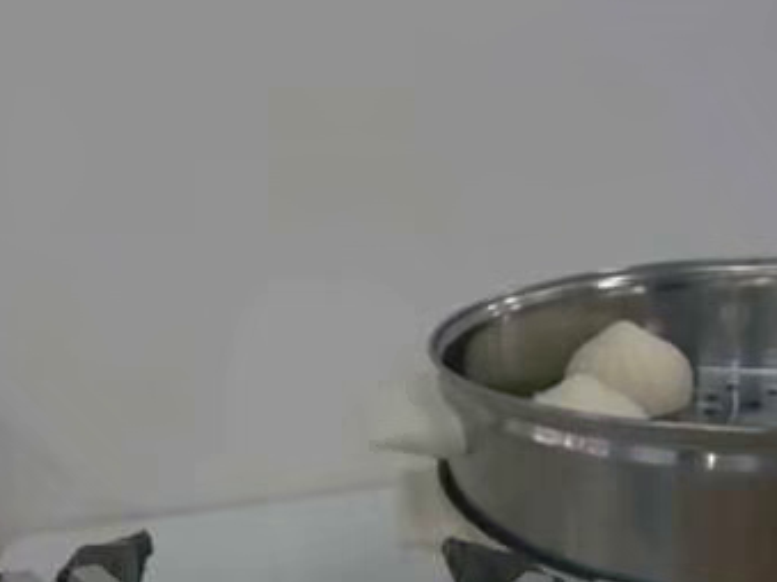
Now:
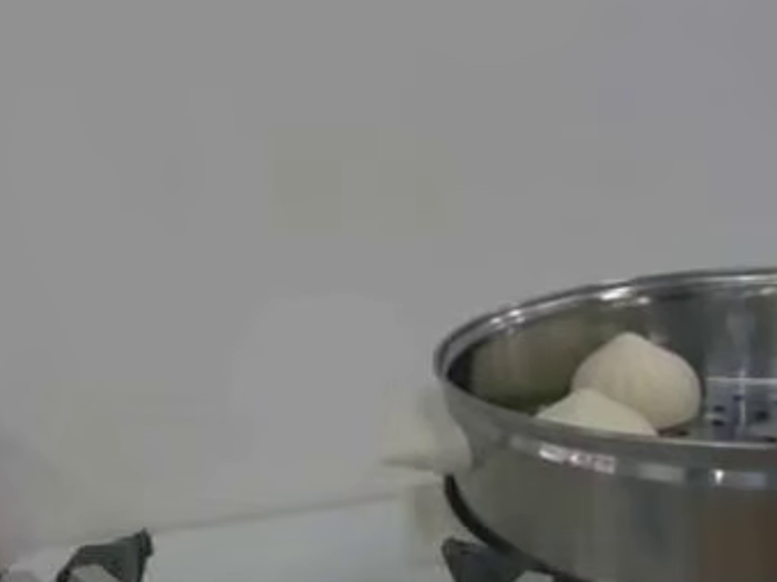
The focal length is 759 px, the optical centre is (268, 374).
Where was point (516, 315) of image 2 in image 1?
[512, 302]
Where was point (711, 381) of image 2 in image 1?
[704, 370]
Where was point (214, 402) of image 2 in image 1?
[208, 388]
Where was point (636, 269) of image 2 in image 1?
[629, 258]
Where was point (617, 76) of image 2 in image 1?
[615, 66]
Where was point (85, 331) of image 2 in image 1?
[80, 315]
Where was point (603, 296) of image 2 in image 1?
[599, 285]
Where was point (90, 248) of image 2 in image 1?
[85, 232]
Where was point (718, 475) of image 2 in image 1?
[711, 458]
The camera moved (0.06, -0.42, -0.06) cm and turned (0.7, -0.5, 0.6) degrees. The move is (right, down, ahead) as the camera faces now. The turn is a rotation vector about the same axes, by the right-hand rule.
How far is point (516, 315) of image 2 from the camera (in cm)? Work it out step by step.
Same point in image 1: (512, 302)
Lens distortion: small
Without the rotation = (512, 302) rotated by (-0.7, 0.5, -0.6) degrees = (518, 309)
Parallax in y = 309 - 315 = -6 px, too small to triangulate
Estimated depth ≈ 47.9 cm
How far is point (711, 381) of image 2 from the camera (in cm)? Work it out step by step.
Same point in image 1: (704, 370)
Lens distortion: small
Without the rotation = (704, 370) rotated by (-0.7, 0.5, -0.6) degrees = (713, 375)
Parallax in y = 375 - 381 = -6 px, too small to triangulate
Estimated depth ≈ 49.2 cm
